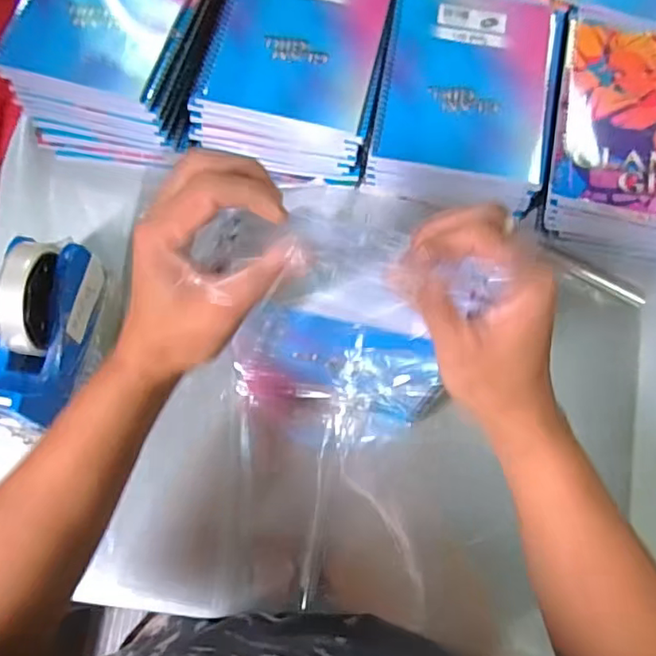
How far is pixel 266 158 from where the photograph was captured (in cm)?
56.7

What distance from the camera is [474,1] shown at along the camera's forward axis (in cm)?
57.7

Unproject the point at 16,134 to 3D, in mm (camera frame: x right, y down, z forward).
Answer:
(-316, -193, 580)

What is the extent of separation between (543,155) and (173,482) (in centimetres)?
42.9

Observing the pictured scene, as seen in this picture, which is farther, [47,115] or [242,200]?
[47,115]

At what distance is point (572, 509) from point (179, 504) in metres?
0.311

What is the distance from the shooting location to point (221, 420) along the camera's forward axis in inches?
19.37

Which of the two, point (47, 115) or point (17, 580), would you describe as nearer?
point (17, 580)

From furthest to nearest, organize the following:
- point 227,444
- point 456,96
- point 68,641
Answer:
point 68,641 > point 456,96 > point 227,444

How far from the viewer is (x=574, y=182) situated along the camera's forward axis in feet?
1.689

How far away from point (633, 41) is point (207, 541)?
1.943 ft

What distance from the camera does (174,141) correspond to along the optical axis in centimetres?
56.8

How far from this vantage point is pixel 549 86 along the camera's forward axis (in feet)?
1.816

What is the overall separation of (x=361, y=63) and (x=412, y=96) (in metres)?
0.059

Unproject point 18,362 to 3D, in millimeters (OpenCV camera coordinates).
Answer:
(-247, 29, 443)

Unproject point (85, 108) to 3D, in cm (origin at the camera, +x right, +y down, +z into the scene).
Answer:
(-23.0, -20.5, 54.8)

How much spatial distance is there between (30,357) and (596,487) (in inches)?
15.84

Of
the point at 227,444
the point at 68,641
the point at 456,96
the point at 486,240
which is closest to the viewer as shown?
the point at 486,240

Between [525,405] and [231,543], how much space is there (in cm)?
28.1

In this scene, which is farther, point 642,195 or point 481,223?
point 642,195

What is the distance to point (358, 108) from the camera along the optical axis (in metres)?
0.533

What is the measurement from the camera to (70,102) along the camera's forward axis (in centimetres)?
54.6

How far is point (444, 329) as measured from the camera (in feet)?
0.894
